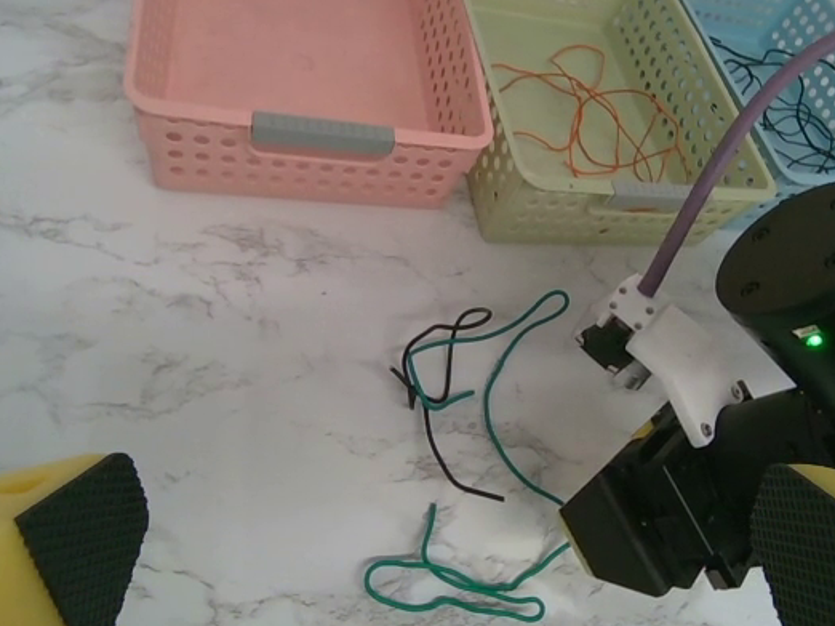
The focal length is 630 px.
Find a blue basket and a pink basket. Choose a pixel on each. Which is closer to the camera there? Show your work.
Blue basket: pixel (754, 5), depth: about 66.6 cm
Pink basket: pixel (303, 61), depth: about 48.3 cm
Comparison: 48.3 < 66.6
Answer: pink basket
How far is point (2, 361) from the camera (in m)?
0.318
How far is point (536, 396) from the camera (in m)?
0.399
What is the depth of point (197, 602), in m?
0.290
